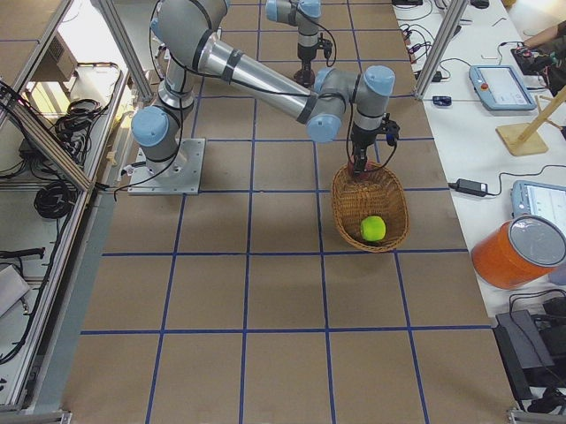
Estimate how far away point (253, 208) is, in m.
1.15
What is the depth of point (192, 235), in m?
1.10
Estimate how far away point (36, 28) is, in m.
1.64
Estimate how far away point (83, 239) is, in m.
1.97
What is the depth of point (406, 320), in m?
0.96
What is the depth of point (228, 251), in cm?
107.1
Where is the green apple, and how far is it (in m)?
(373, 228), 1.005 m
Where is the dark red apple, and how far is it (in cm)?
(305, 78), 126.3 cm
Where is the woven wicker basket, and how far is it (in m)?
(370, 212), 1.118 m
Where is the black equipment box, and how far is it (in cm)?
(532, 348), 90.1 cm
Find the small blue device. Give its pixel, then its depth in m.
(437, 100), 1.493 m
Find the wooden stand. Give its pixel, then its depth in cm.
(521, 139), 136.9 cm
